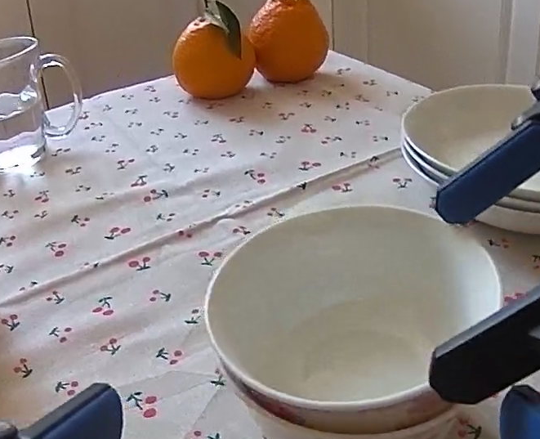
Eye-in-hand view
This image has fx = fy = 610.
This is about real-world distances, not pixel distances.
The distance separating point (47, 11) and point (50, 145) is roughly 0.763m.
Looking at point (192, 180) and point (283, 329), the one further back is point (192, 180).
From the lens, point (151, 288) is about 0.342m away.
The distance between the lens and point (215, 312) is 0.222m.
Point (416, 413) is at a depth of 0.181m.
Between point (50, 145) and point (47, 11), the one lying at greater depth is point (47, 11).
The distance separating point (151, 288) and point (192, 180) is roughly 0.125m.
